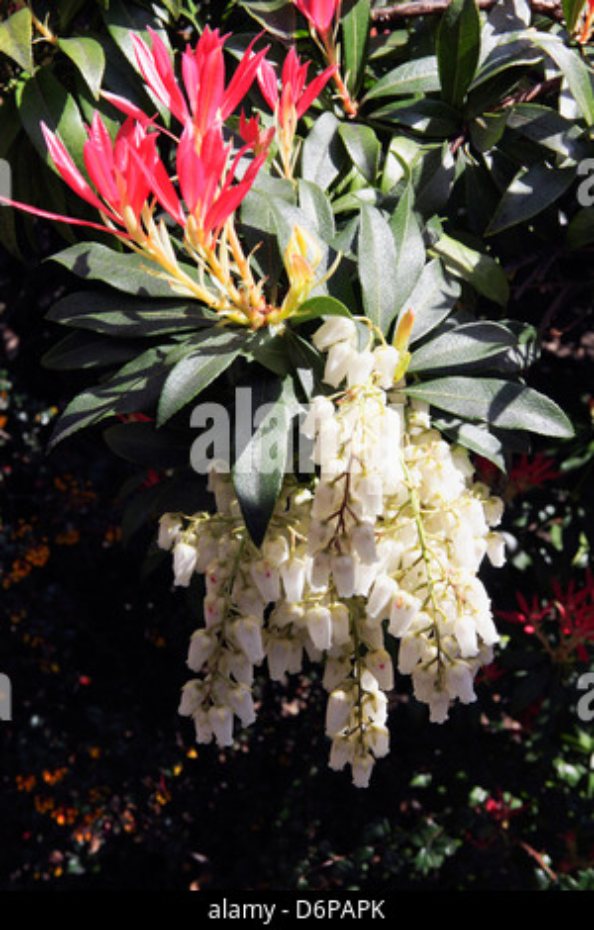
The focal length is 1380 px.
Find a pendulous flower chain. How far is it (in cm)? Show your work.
Location: (345, 566)
Opposite edges: (226, 744), (400, 353)
Size in pixels = √((400 - 226)² + (744 - 353)²) = 428 px
True size ≈ 13.6 cm
Depth = focal length × true size / size in pixels = 1380 × 13.6 / 428 = 43.9 cm
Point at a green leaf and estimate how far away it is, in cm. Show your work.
Location: (264, 454)
Opposite edges: (254, 543), (276, 378)
Size in pixels = √((276 - 254)² + (543 - 378)²) = 166 px
True size ≈ 5.2 cm
Depth = focal length × true size / size in pixels = 1380 × 5.2 / 166 = 43.2 cm
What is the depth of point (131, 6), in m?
0.53
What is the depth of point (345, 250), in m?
0.47
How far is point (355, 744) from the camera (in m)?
0.45
